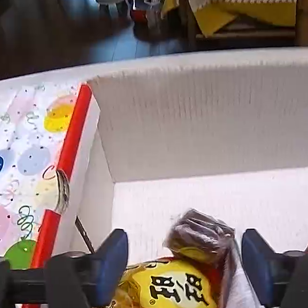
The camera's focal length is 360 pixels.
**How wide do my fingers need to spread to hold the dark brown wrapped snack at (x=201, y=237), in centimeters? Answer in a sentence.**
The width of the dark brown wrapped snack at (x=201, y=237) is 4 cm.

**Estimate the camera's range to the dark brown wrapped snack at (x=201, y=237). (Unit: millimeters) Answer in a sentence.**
Relative to the camera, the dark brown wrapped snack at (x=201, y=237) sits at a depth of 198 mm.

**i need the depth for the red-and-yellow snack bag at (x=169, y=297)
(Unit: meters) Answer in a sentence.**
Measured from the camera, the red-and-yellow snack bag at (x=169, y=297) is 0.17 m away.

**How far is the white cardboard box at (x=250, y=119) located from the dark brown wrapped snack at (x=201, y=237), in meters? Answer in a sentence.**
The white cardboard box at (x=250, y=119) and the dark brown wrapped snack at (x=201, y=237) are 0.12 m apart.

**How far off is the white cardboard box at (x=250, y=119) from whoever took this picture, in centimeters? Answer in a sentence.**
The white cardboard box at (x=250, y=119) lies at roughly 28 cm from the camera.

